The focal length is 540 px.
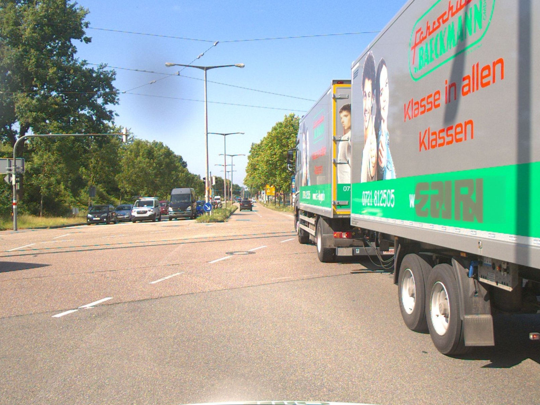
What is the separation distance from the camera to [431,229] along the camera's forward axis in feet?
18.3

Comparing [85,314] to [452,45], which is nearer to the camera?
[452,45]

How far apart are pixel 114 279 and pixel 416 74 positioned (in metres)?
7.30

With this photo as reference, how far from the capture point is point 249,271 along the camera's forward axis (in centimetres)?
1152

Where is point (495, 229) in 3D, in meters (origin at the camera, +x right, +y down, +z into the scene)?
(1.76, 0.20, 4.29)

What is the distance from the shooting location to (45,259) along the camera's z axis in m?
14.7

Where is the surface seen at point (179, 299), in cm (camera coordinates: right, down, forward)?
(-141, 145, 847)

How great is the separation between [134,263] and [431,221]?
9292 mm

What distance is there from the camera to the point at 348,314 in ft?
23.7

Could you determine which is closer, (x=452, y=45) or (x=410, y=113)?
(x=452, y=45)

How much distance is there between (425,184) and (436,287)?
1.04 metres

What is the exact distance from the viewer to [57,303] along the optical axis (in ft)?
27.5

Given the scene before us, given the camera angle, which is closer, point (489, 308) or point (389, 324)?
point (489, 308)

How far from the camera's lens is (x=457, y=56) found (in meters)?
4.91

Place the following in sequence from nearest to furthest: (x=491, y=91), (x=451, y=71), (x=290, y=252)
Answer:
(x=491, y=91), (x=451, y=71), (x=290, y=252)

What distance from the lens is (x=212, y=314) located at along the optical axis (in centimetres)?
741

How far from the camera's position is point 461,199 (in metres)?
4.87

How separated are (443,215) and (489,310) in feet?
3.43

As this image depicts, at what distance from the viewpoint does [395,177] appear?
22.3 feet

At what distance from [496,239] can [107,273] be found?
9171mm

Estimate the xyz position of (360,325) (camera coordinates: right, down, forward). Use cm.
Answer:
(110, 142, 664)

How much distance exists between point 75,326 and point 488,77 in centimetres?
554

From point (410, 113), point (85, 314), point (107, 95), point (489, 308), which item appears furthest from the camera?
point (107, 95)
